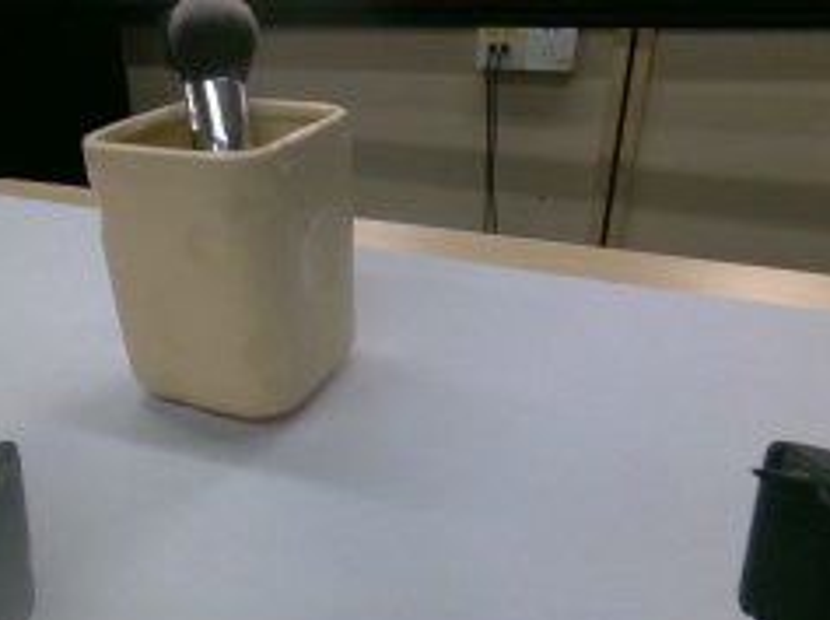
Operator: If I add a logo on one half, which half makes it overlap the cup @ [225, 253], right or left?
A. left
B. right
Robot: A.
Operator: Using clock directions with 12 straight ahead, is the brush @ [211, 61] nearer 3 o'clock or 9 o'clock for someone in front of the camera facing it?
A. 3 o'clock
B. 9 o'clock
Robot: A.
